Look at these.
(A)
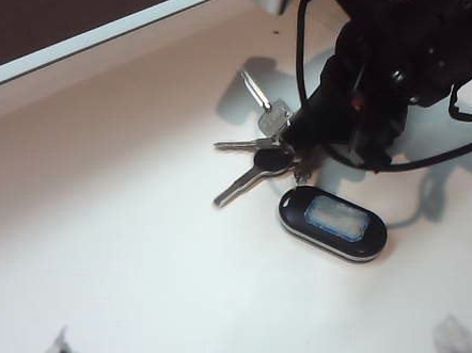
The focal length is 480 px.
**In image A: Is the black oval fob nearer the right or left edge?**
right

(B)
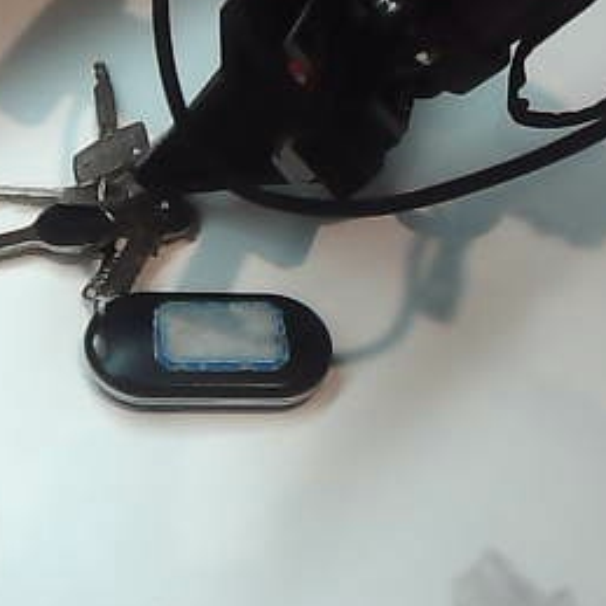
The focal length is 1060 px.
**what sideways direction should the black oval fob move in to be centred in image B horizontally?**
right

